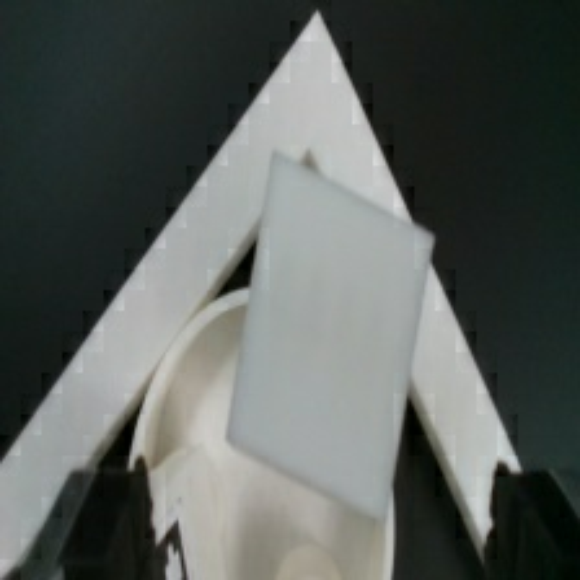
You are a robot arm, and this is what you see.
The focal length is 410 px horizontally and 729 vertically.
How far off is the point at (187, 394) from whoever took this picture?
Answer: 16.7 cm
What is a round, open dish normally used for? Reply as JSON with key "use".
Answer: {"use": "holding food or small items"}
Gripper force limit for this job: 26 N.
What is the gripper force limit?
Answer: The gripper force limit is 26 N.
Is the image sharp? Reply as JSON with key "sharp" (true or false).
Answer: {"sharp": false}
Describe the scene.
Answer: Two pale strips meet at a point near the top, forming an upside-down V on a dark surface. A whitish four-sided block lies in front of them, partly over a round, cream-coloured item with a raised rim. Dark gripper parts show at the lower left and right edges.
